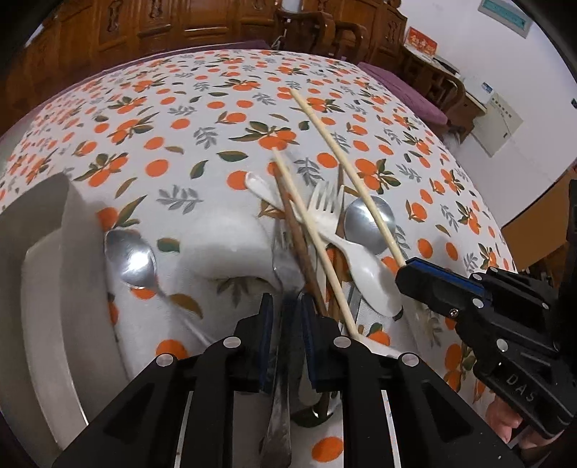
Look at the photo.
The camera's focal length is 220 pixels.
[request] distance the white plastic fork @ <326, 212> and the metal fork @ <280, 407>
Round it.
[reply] Approx. 13 centimeters
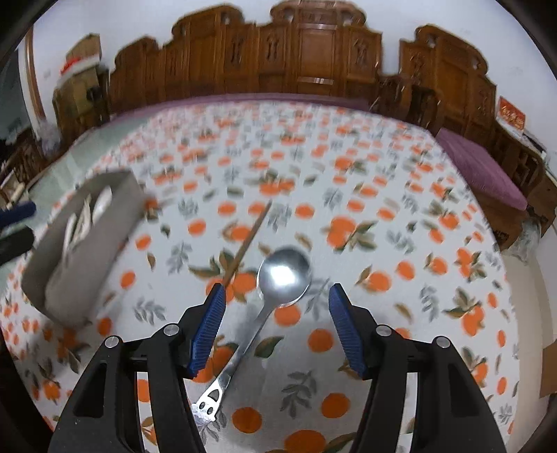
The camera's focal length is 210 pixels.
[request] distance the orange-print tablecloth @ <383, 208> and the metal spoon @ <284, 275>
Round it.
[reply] Approx. 16 centimeters
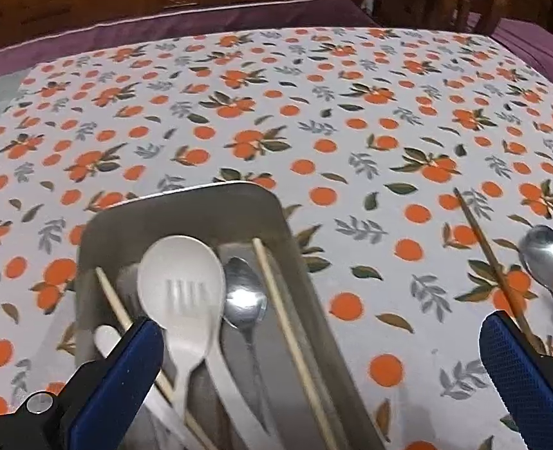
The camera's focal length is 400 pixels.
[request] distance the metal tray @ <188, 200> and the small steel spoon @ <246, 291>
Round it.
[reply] Approx. 7 centimeters
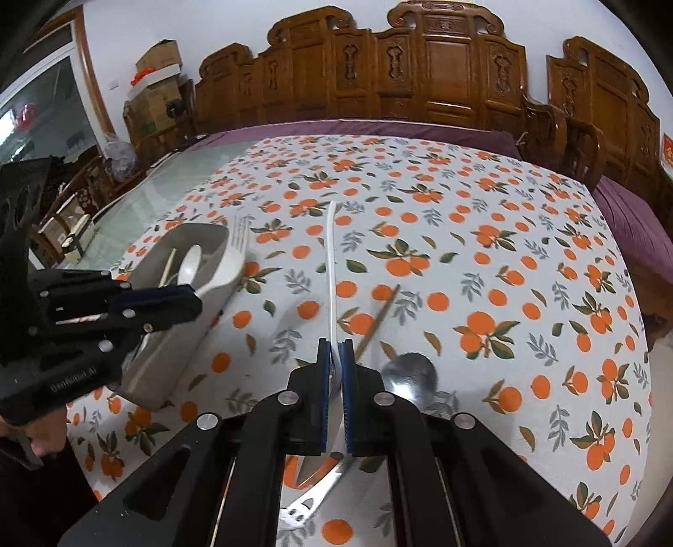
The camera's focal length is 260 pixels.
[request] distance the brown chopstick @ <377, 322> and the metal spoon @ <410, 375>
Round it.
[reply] Approx. 6 centimeters
